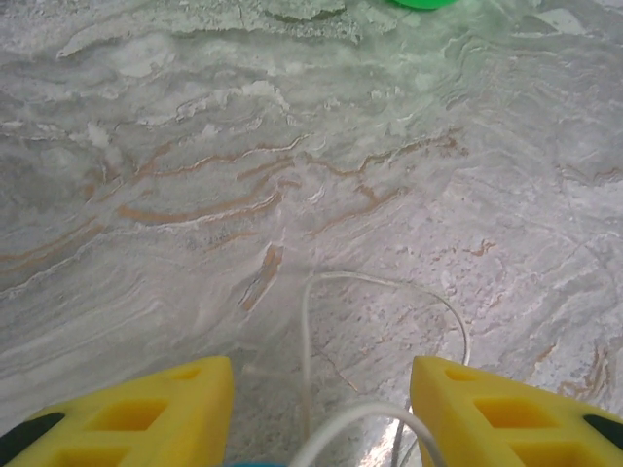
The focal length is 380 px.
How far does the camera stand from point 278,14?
16.2 centimetres

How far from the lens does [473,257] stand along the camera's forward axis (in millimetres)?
152

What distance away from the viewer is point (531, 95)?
194 millimetres

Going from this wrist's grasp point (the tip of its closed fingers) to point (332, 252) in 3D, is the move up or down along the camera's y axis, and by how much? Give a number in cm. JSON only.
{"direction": "up", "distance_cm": 2.9}

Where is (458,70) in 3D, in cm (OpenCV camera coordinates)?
(6.9, -7.9, 18.4)

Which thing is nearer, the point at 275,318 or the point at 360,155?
the point at 275,318

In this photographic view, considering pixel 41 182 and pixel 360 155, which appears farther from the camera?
pixel 360 155

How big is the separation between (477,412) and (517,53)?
20.3 cm

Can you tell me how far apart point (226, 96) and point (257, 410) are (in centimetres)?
10.9

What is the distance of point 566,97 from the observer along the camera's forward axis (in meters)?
0.202

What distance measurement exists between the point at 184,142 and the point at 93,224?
1.57 inches

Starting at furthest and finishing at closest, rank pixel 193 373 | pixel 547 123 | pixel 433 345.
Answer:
pixel 547 123
pixel 433 345
pixel 193 373

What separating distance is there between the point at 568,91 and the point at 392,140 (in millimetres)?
121

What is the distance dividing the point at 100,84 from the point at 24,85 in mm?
22

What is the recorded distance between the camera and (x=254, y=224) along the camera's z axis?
5.13 inches

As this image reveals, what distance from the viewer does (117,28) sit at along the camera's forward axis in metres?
0.138

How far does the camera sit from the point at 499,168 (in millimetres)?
172

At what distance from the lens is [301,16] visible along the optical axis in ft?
0.543

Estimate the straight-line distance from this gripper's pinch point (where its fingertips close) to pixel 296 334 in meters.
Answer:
0.031

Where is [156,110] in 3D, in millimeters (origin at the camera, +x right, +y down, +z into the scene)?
(-56, -43, 133)

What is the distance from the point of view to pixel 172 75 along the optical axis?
0.139 m

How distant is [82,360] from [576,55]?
0.912 feet

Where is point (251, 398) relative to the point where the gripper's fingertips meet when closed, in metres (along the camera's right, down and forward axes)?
(-0.021, 0.014, 0.020)

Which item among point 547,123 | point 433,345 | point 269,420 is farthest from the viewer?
point 547,123

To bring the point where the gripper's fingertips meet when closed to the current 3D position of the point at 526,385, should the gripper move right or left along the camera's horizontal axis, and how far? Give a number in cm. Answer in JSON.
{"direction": "right", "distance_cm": 4.0}

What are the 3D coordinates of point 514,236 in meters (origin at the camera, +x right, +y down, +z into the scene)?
(0.084, 0.001, 0.162)
